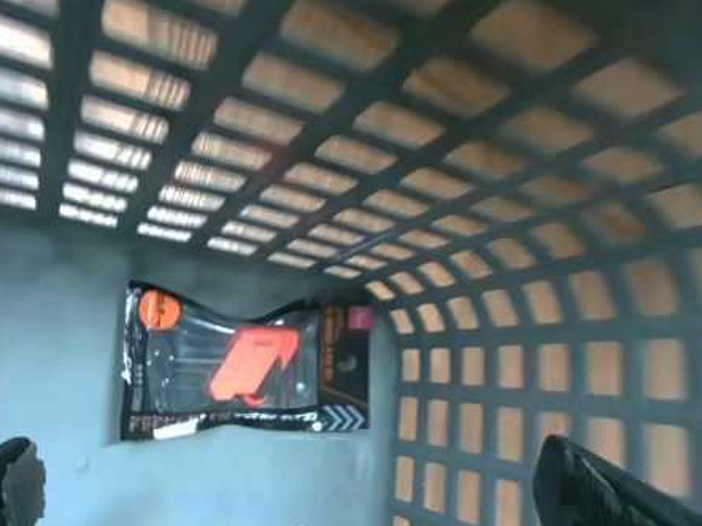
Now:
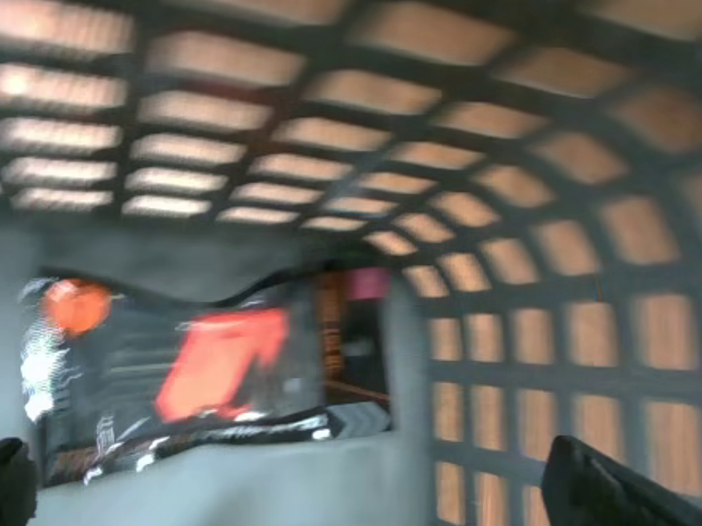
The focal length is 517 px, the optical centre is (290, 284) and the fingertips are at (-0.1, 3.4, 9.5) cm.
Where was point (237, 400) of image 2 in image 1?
[260, 392]
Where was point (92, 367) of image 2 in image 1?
[164, 356]
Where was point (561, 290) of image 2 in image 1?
[494, 335]
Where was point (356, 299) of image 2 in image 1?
[350, 328]
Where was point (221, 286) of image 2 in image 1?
[254, 308]
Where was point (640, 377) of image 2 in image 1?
[539, 398]
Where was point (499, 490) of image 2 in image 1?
[441, 475]
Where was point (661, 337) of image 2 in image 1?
[552, 373]
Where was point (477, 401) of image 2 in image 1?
[430, 411]
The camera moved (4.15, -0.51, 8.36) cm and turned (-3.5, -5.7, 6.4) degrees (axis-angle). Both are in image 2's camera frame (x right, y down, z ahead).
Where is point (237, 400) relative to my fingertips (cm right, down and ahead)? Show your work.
Same point in image 1: (260, 392)
Lens distortion: small
Corrected for the turn = (260, 392) rotated by (3.5, 5.7, -6.4) degrees = (322, 359)
Shift in x = 322 - 237 = 85 px
Pixels from centre = 322 - 290 = 32 px
Depth = (focal length × move right - pixels from centre × move ahead) / shift = (517 × 4.15 - 32 × 8.36) / 85 = (2145.55 - 267.52) / 85 = 1878.03 / 85 = 22.1 cm
Right of the camera = (x - centre x) × depth / focal length = (237 - 290) × 22.1 / 517 = -2.3 cm
Down from the camera = (y - centre y) × depth / focal length = (400 - 284) × 22.1 / 517 = 5.0 cm
From the fingertips = (right, down, depth) - fingertips = (-2.3, 5.0, 22.1) - (-0.1, 3.4, 9.5) = (-2.2, 1.6, 12.6) cm
Between the fingers? no
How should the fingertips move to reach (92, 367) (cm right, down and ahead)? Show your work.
Same point in image 1: (164, 356)
Lens distortion: small
Corrected for the turn = (164, 356) rotated by (3.5, 5.7, -6.4) degrees = (225, 333)
Shift in x = 225 - 92 = 133 px
Pixels from centre = 225 - 290 = -65 px
Depth = (focal length × move right - pixels from centre × move ahead) / shift = (517 × 4.15 - (-65) × 8.36) / 133 = (2145.55 - (-543.4)) / 133 = 2688.95 / 133 = 20.2 cm
Right of the camera = (x - centre x) × depth / focal length = (92 - 290) × 20.2 / 517 = -7.7 cm
Down from the camera = (y - centre y) × depth / focal length = (367 - 284) × 20.2 / 517 = 3.2 cm
From the fingertips = (right, down, depth) - fingertips = (-7.7, 3.2, 20.2) - (-0.1, 3.4, 9.5) = (-7.6, -0.2, 10.7) cm
Between the fingers? no
